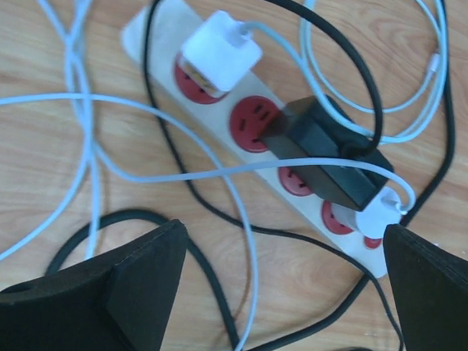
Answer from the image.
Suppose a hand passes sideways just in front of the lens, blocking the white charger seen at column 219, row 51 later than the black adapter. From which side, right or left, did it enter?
right
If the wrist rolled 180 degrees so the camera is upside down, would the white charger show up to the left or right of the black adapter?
right
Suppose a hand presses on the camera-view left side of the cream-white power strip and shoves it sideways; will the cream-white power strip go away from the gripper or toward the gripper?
toward the gripper
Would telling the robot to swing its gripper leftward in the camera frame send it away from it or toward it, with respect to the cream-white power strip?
toward it
